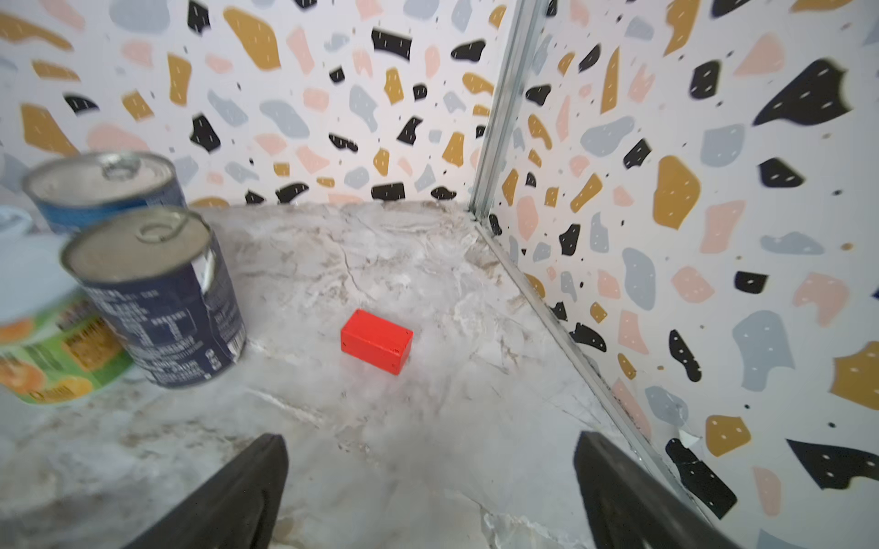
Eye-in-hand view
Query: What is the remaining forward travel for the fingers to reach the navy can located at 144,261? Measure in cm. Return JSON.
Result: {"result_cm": 10.6}
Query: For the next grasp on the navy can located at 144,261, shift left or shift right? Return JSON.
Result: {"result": "left"}
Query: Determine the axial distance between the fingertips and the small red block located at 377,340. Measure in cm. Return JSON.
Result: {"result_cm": 15.1}
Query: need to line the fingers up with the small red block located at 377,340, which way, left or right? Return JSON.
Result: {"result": "left"}
